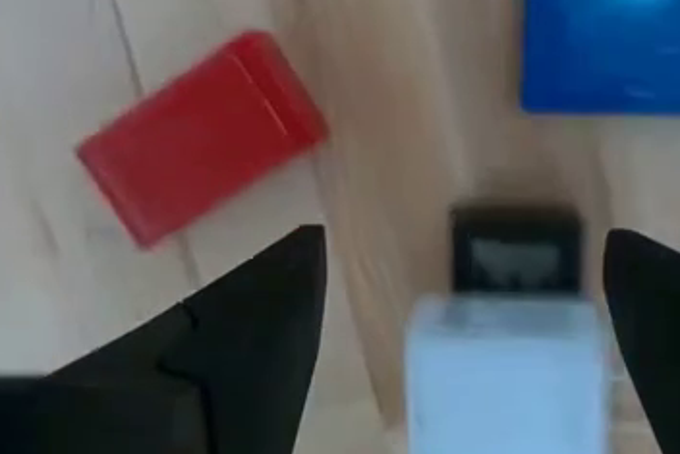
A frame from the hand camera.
[request] The white plug block at x=509, y=354 is the destination. Which way should the blue block at x=650, y=39 be pushed: left or right?
[reply] left
[request] what's the camera-frame offset from the red block at x=228, y=122 to the white plug block at x=509, y=354 (left/right, up/down, forward/back)? I need it in mm. A rough figure will do. Positive means right and up and forward.
[reply] (+69, -52, -24)
[request] Which direction in the image, down or up, should the red block at x=228, y=122 be moved toward the blue block at x=650, y=39?
[reply] up
[request] Estimate the width of the red block at x=228, y=122: is it below 70mm? (Y/N)
[reply] Y
